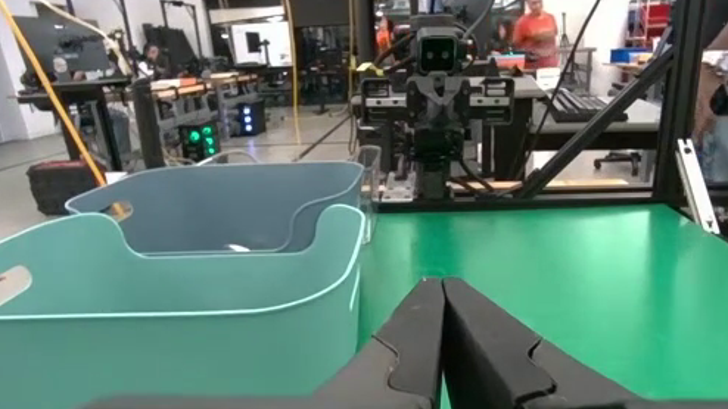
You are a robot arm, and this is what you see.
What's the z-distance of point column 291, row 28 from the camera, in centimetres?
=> around 475 centimeters
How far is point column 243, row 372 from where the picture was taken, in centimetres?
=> around 28 centimeters
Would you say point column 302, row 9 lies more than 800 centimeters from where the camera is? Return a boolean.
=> false
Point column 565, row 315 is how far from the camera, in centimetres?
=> around 46 centimeters
